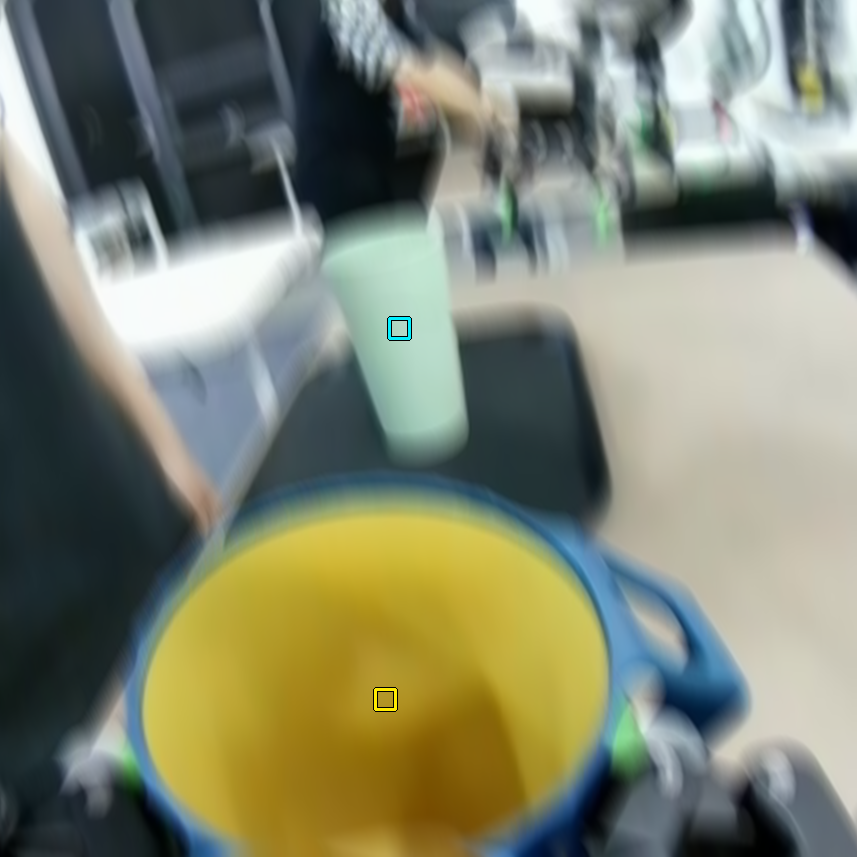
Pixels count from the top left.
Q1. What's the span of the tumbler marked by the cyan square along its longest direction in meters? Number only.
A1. 0.176

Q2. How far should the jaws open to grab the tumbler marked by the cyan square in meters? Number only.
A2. 0.072

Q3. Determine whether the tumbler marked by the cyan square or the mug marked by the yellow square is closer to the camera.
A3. mug

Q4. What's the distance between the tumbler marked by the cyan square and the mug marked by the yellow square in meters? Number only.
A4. 0.380

